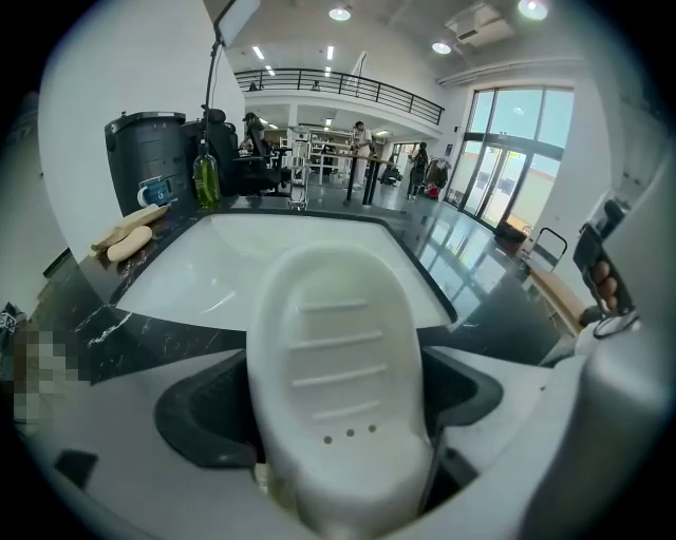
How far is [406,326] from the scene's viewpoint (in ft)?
0.288

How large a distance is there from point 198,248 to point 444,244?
515 millimetres

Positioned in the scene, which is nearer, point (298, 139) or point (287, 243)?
point (287, 243)

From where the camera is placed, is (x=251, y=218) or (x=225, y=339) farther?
(x=251, y=218)

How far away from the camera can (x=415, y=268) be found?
9.60 inches

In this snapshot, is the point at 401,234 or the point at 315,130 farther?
the point at 315,130

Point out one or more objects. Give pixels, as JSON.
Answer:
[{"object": "white oval soap dish", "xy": [339, 369]}]

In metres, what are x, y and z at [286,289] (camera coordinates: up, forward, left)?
(-0.009, 0.079, 0.027)

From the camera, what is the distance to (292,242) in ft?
0.856

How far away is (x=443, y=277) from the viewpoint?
0.228 meters

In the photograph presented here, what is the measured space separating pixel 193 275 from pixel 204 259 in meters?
0.037

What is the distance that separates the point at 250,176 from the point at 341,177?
3.903 meters

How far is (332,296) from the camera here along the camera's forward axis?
8.6 centimetres

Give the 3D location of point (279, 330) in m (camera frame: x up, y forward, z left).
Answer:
(-0.029, 0.072, 0.029)

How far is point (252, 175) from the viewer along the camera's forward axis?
3.935 feet

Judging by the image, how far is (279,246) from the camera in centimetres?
24.3

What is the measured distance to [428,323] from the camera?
0.506 feet

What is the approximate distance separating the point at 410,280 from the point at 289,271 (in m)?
0.184
